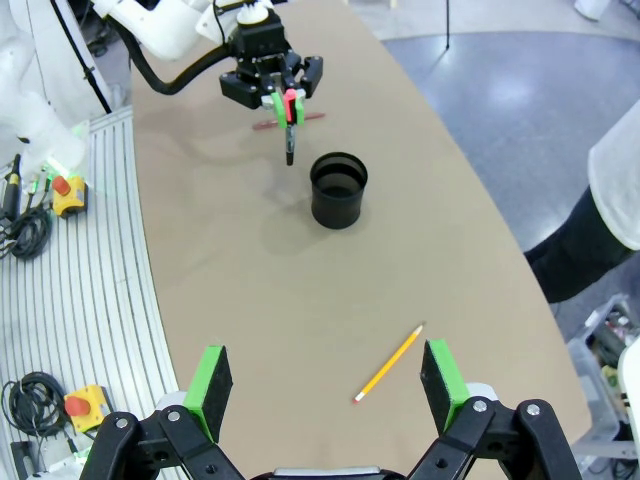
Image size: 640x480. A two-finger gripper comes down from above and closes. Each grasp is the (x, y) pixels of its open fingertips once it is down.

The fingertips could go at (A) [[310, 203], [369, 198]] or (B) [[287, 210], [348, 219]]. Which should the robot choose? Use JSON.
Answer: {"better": "A", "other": "slips"}

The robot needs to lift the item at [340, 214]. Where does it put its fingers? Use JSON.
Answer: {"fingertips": [[308, 187], [366, 192]]}

